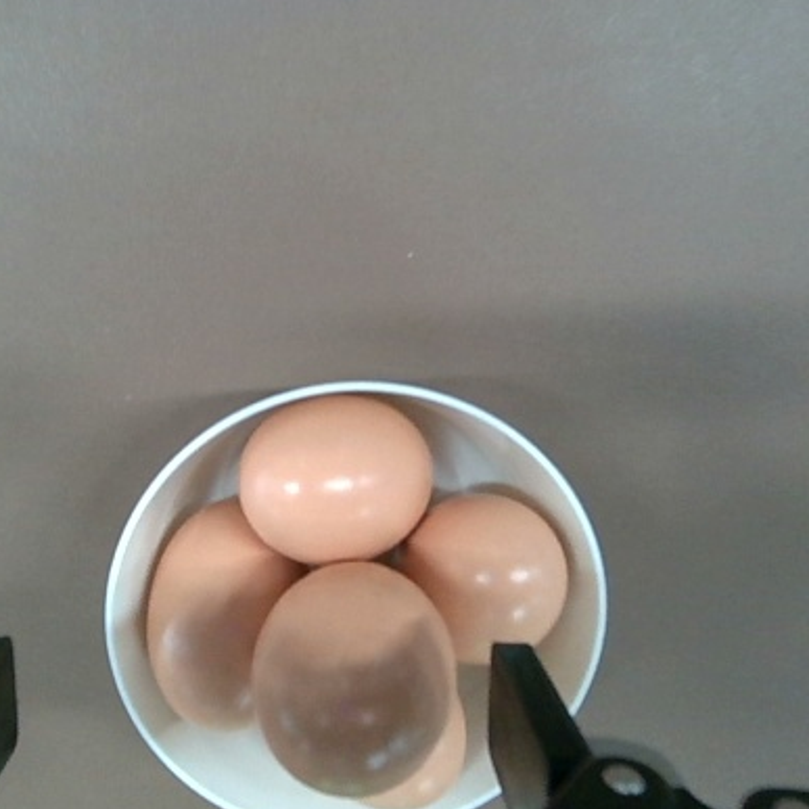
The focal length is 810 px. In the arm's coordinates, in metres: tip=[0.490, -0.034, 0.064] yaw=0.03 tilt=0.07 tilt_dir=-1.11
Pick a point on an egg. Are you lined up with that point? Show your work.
Egg: at (356, 663)
Spot straight below the gripper: (258, 659)
Error right in the image ≈ 0.020 m
Error up in the image ≈ 0.002 m
Image right, in the arm's axes = (cos(yaw), sin(yaw)) = (cos(0.03), sin(0.03)) = (1.000, 0.030)
Image up, in the arm's axes = (-sin(yaw), cos(yaw)) = (-0.030, 1.000)
Move = error right × image right + error up × image up = 0.020 × (1.000, 0.030) + 0.002 × (-0.030, 1.000) = (0.020, 0.003) m
New position = tip + move = (0.490, -0.034) + (0.020, 0.003) = (0.510, -0.031) m
Length of the move = √(0.020² + 0.003²) = 0.02022 m
Lined up (within 0.02 m)? 0.02022 ≥ 0.02, so no
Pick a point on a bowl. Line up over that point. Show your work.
Bowl: at (481, 454)
Spot straight below the gripper: (258, 659)
Error right in the image ≈ 0.055 m
Error up in the image ≈ 0.030 m
Image right, in the arm's axes = (cos(yaw), sin(yaw)) = (cos(0.03), sin(0.03)) = (1.000, 0.030)
Image up, in the arm's axes = (-sin(yaw), cos(yaw)) = (-0.030, 1.000)
Move = error right × image right + error up × image up = 0.055 × (1.000, 0.030) + 0.030 × (-0.030, 1.000) = (0.054, 0.032) m
New position = tip + move = (0.490, -0.034) + (0.054, 0.032) = (0.544, -0.002) m
Length of the move = √(0.054² + 0.032²) = 0.063 m
Lined up before the move (within 0.02 m)? 0.063 ≥ 0.02, so no
